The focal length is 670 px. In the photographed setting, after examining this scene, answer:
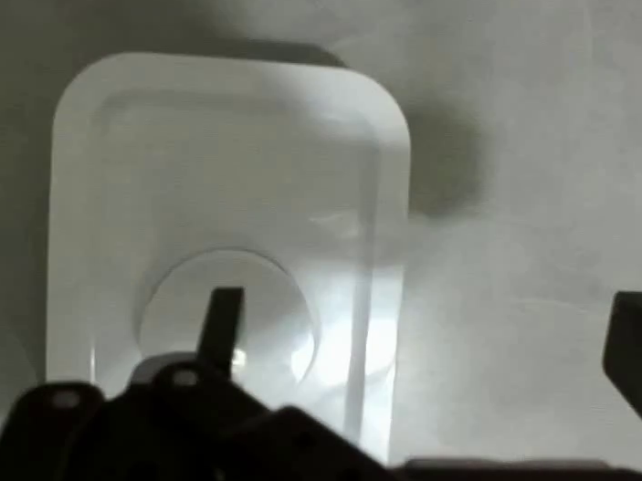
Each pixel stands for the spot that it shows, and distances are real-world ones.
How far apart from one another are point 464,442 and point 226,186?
0.429 feet

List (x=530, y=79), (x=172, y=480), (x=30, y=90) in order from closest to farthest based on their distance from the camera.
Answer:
(x=172, y=480) < (x=30, y=90) < (x=530, y=79)

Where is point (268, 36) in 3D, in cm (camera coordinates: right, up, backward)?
(-1.8, 6.8, -22.3)

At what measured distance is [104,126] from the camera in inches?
8.68

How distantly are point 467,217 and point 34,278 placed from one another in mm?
152

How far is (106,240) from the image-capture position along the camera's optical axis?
0.225 meters

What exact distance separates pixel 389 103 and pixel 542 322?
0.104 meters

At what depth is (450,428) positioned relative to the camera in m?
0.252

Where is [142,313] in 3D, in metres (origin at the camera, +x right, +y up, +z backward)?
(-0.062, -0.025, -0.231)

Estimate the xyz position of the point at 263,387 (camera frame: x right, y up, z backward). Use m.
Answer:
(-0.020, -0.052, -0.236)

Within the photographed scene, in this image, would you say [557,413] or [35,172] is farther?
[557,413]

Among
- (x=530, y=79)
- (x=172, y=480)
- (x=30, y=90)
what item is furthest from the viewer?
(x=530, y=79)

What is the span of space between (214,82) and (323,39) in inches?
1.58

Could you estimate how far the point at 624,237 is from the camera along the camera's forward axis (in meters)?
0.251

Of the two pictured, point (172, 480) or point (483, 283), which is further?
point (483, 283)

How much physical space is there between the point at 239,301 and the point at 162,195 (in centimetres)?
9.2

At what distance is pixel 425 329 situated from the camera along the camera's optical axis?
0.806 feet

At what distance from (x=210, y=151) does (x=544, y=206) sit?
122 millimetres

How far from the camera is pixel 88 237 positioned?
0.736ft

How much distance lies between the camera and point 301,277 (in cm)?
23.6

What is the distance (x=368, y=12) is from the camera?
227mm

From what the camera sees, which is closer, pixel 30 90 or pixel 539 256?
pixel 30 90

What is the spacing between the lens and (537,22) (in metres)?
0.235
